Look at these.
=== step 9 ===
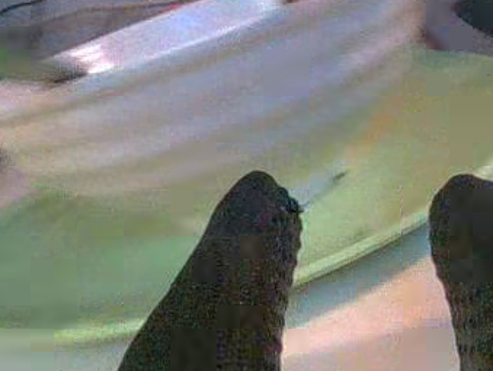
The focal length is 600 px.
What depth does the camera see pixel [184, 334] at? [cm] 6.9 cm.
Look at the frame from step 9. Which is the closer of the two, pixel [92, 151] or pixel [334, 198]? The closer one is pixel [92, 151].
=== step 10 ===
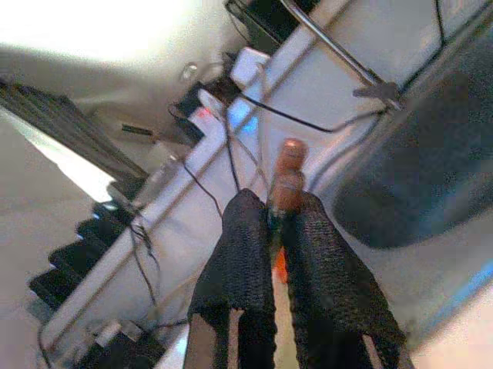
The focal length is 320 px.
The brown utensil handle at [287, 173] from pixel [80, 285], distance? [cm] Approximately 73.4 cm.
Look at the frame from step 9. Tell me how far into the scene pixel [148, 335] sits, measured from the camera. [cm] Maybe 7.1 cm.
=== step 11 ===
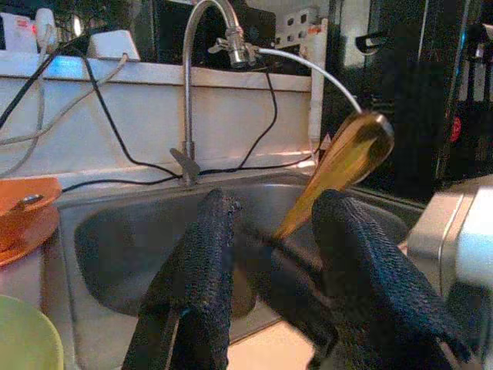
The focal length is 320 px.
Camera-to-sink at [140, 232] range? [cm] Somewhere near 55.2 cm.
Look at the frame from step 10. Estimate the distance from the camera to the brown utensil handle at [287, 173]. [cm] Maybe 8.0 cm.
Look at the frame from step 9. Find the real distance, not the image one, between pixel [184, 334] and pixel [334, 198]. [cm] About 11.4 cm.
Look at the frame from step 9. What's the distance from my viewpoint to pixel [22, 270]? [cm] The depth is 19.9 cm.
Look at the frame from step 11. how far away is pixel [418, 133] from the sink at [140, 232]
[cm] Best guess: 52.4 cm.
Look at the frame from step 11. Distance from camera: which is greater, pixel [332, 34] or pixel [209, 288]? Pixel [332, 34].
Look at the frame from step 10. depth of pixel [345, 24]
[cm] 58.9 cm or so.
